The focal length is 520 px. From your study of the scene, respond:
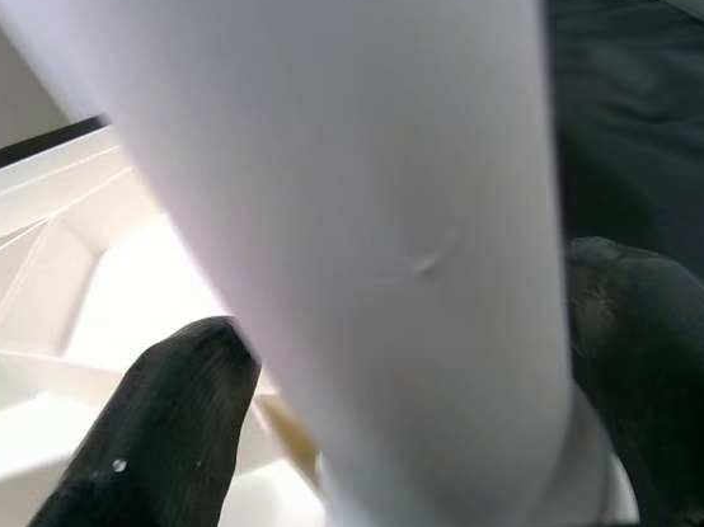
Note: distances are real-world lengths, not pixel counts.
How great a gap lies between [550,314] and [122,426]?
60 mm

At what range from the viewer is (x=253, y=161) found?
0.06 meters

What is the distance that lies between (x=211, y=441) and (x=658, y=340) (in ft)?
0.21

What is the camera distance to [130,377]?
0.07 meters

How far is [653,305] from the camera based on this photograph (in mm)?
69

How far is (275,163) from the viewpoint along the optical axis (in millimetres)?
61

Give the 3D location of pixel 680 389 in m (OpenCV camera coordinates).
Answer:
(0.041, 0.016, 0.064)

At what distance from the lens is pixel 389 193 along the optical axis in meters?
0.06

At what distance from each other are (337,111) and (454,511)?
5.5 centimetres

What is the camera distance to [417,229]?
6.1 cm

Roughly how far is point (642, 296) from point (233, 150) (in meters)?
0.06

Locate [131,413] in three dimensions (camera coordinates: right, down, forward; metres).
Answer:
(-0.028, 0.019, 0.065)

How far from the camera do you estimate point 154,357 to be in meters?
0.07

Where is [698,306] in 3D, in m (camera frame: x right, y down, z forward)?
(0.045, 0.006, 0.066)

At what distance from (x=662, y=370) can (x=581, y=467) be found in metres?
0.02

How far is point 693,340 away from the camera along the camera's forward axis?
6.3 centimetres

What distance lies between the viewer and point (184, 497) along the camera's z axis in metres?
0.07
